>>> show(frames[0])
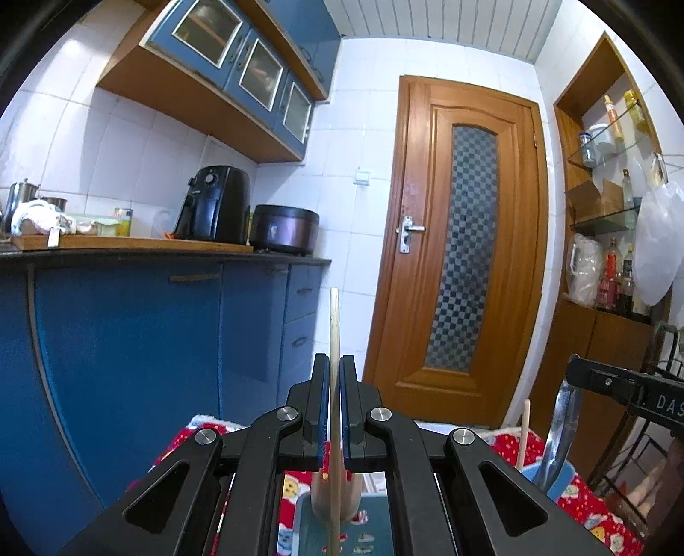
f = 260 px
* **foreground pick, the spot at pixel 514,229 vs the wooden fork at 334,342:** wooden fork at 334,342
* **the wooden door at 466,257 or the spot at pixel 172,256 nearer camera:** spot at pixel 172,256
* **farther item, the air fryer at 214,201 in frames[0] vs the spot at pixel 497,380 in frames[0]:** spot at pixel 497,380 in frames[0]
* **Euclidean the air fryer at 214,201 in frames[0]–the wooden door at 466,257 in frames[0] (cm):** 110.5
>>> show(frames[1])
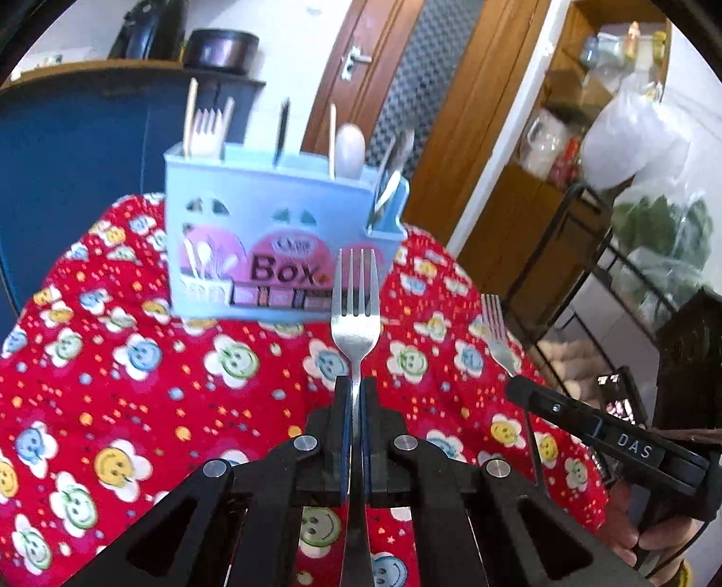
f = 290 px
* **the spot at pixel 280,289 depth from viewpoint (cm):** 22.3
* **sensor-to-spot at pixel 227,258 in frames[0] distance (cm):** 60.4
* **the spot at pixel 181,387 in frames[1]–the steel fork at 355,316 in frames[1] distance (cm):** 13.3
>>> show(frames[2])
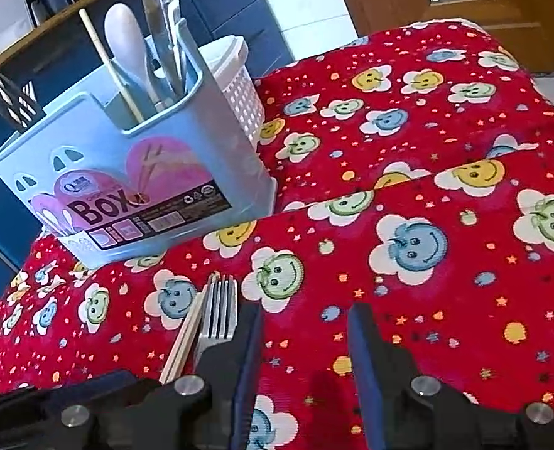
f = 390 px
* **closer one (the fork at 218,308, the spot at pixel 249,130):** fork at 218,308
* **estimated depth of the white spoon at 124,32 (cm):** 21.8
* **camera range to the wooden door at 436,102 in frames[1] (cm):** 111.3
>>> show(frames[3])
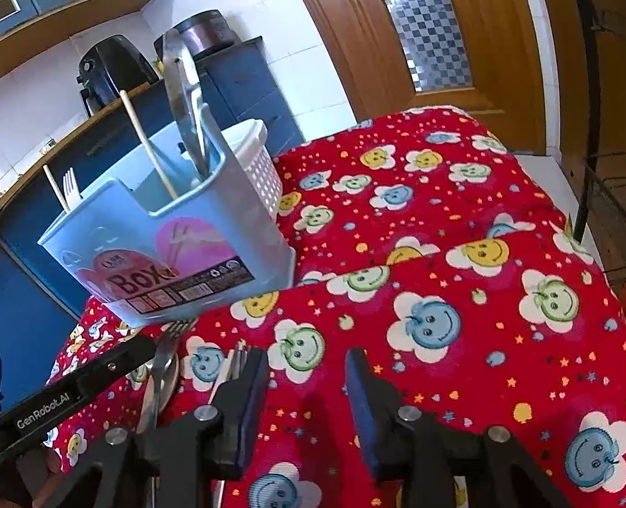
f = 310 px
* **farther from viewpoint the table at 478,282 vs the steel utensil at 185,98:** steel utensil
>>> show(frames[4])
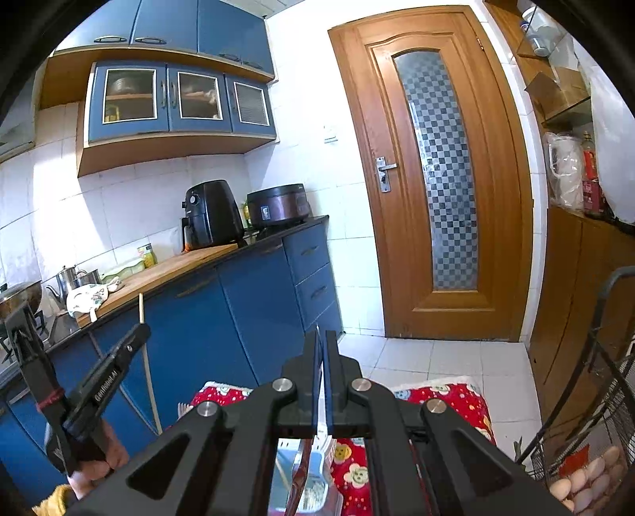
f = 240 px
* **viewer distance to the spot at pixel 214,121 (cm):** 89.3
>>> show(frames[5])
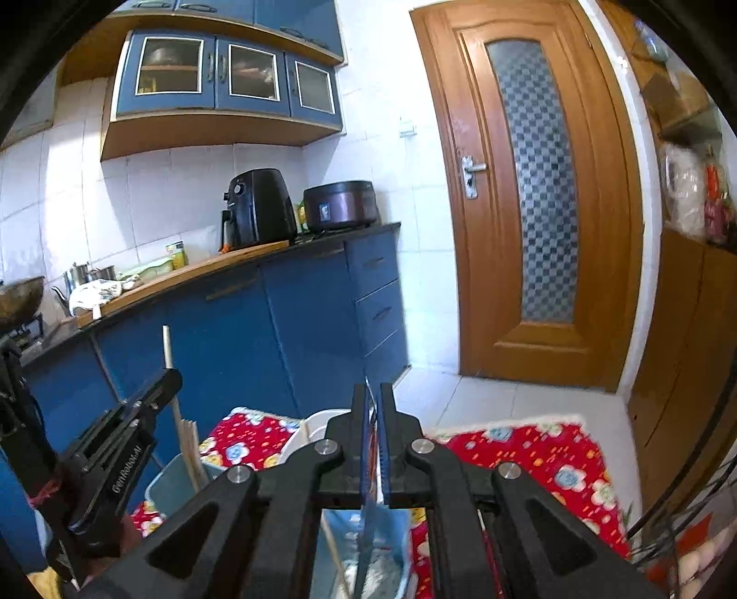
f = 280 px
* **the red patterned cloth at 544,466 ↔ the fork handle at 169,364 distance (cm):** 39.1
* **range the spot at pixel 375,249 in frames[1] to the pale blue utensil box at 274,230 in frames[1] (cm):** 7.9
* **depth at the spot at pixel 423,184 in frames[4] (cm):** 103.5
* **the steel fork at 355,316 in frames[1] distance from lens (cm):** 14.1
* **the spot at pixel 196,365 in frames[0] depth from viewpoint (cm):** 55.1
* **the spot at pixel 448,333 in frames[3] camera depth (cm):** 14.0
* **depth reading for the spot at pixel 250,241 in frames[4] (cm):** 91.7
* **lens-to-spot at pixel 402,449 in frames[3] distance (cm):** 6.5
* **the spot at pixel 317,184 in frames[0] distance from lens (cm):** 132.5
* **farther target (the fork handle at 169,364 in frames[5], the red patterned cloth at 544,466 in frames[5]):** red patterned cloth
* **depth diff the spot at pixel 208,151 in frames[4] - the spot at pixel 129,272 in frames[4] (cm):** 38.0
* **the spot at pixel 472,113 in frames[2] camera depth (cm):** 24.1
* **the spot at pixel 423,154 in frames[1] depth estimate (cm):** 126.7
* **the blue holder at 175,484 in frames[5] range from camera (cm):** 16.3
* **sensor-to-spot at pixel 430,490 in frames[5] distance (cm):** 6.3
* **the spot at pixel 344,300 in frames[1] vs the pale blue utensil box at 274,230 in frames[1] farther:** pale blue utensil box at 274,230 in frames[1]
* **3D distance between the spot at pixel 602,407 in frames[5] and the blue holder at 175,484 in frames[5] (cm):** 144.3
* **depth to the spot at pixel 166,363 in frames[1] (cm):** 17.0
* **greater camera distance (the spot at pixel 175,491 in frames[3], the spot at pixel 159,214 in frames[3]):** spot at pixel 159,214 in frames[3]
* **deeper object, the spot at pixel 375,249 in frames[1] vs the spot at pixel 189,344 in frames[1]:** spot at pixel 375,249 in frames[1]
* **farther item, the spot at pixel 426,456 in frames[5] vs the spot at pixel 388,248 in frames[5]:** spot at pixel 388,248 in frames[5]
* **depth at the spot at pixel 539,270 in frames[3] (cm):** 13.8
